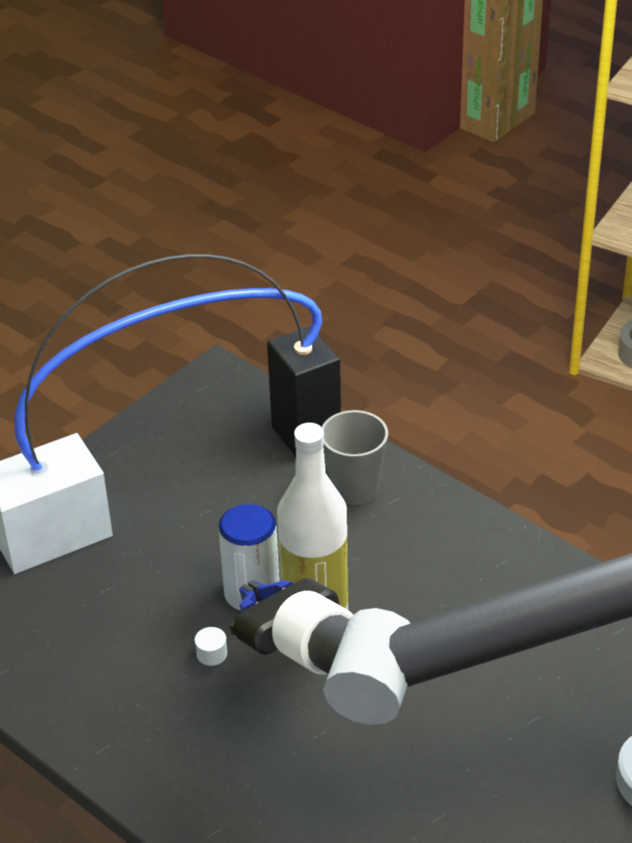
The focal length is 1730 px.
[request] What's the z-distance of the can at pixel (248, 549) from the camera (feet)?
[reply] 6.4 ft.
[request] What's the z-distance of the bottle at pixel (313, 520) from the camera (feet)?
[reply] 6.1 ft.
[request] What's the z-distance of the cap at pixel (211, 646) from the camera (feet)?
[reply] 6.4 ft.
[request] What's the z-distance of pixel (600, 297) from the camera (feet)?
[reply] 11.8 ft.
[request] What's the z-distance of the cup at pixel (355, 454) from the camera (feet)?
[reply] 7.2 ft.
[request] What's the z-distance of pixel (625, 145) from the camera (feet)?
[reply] 13.2 ft.
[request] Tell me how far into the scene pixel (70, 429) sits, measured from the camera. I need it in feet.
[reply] 11.0 ft.
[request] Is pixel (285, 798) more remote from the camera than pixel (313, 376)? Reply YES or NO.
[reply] NO.
